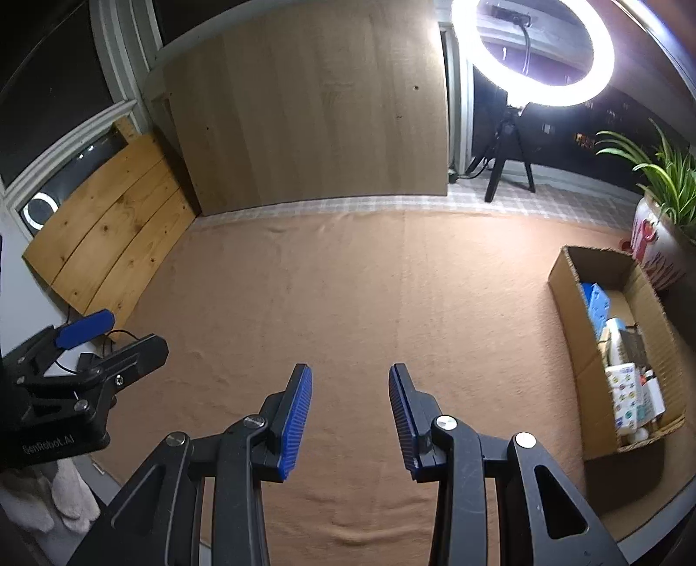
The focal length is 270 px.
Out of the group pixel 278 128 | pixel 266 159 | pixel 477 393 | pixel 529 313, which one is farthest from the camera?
pixel 266 159

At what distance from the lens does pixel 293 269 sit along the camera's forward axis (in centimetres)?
39.1

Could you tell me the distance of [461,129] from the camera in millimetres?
420

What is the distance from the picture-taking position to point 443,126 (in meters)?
0.367

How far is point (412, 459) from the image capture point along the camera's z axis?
6.7 cm

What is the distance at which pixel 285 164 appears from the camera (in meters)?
0.464

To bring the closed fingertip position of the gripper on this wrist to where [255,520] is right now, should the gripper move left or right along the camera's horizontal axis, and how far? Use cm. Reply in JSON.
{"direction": "left", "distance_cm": 2.2}

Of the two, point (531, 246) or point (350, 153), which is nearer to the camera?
point (531, 246)

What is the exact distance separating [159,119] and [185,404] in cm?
66.4

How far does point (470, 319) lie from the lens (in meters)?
0.295

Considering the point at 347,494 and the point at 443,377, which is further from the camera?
the point at 443,377

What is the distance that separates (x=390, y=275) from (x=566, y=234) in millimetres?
345

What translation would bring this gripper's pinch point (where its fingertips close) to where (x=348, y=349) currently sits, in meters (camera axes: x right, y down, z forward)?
(-0.002, 0.017, 0.170)

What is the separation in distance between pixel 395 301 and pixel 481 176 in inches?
15.55

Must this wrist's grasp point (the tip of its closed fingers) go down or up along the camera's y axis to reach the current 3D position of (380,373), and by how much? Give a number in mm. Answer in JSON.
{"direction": "down", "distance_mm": 39}

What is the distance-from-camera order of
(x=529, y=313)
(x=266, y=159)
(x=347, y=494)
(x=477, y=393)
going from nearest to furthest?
(x=347, y=494), (x=477, y=393), (x=529, y=313), (x=266, y=159)

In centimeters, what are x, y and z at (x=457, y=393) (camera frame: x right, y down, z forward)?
(11.0, 9.3, 24.6)

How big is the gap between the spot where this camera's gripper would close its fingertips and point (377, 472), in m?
0.150

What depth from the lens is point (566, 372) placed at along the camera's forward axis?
226mm

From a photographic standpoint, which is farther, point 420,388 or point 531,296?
point 531,296

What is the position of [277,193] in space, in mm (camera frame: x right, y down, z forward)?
(-149, -225, 511)

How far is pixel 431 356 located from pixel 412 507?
0.525ft

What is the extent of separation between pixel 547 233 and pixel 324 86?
45.8cm

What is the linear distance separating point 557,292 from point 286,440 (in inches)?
14.30

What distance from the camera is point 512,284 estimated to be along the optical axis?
313mm

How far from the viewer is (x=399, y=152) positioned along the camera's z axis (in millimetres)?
417

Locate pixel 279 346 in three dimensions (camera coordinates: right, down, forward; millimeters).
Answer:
(-84, 54, 315)
